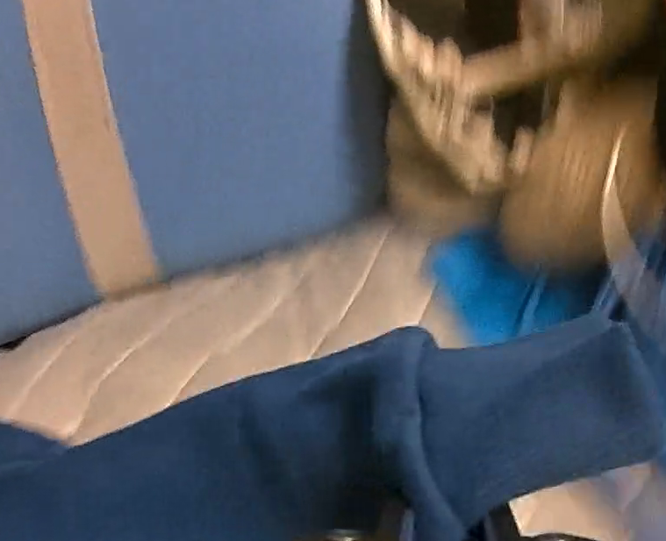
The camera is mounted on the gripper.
Say the depth of the surface at (569, 263). Give it in inches. Just the number. 13
Does the gap between the lens and the surface at (214, 282) exceed 8 in? Yep
Camera-wise, the surface at (491, 25) or the surface at (352, 204), which is closer? surface at (491, 25)
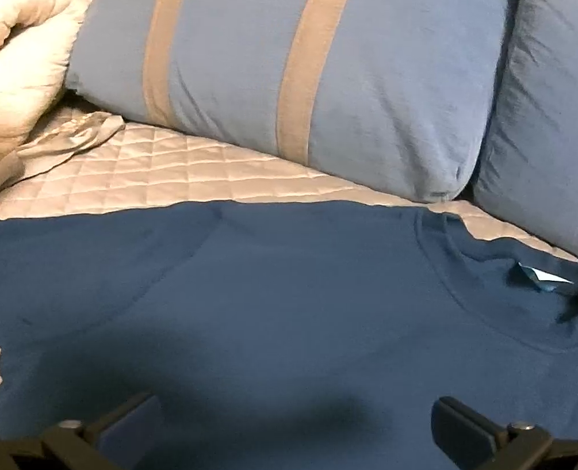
Say the depth of the surface at (288, 352). Give it in inches. Just the number. 9
Does the gap between the lens and the surface at (520, 99) exceed 20 in? Nope
Camera-wise, the surface at (492, 432) or the surface at (358, 321), which is closer? surface at (492, 432)
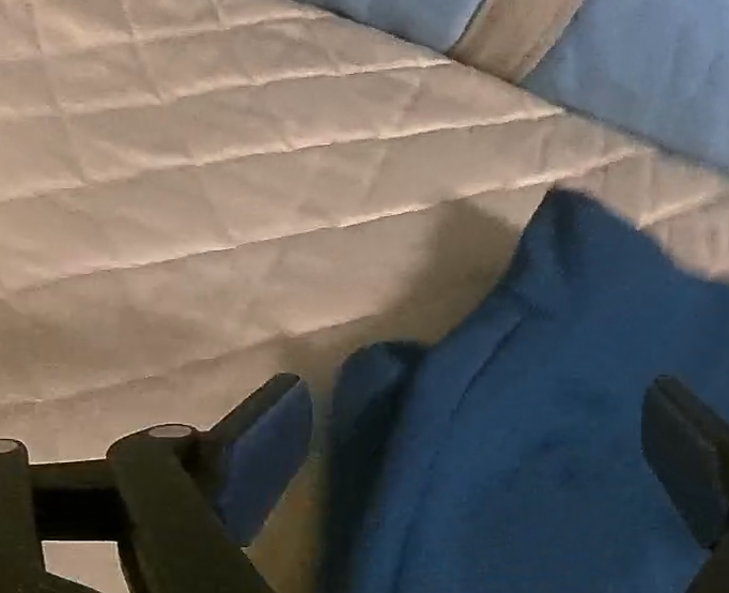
Say the depth of the surface at (463, 464). Give it in inches. Just the number. 9
Does the gap between the lens and the surface at (256, 335) exceed 4.1 in? Yep
Camera-wise, the surface at (196, 351) or the surface at (654, 267), which is closer? surface at (196, 351)
